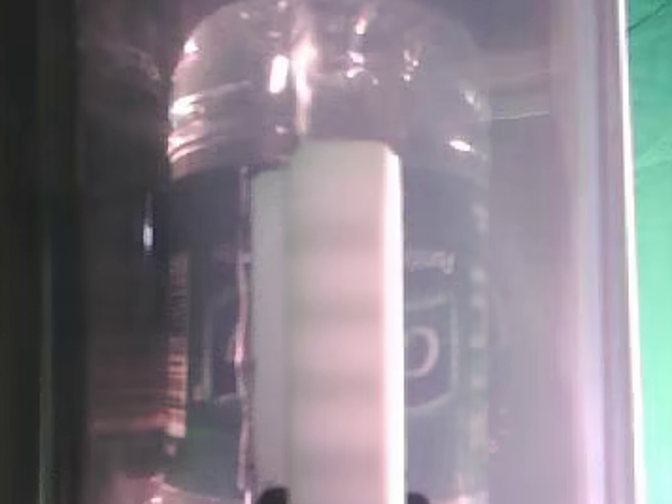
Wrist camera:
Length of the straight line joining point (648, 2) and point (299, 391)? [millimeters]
Best guess: 414 millimeters.
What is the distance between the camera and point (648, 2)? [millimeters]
The camera is 455 millimeters from point (648, 2).
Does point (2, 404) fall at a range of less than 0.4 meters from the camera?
yes
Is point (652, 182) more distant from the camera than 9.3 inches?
yes
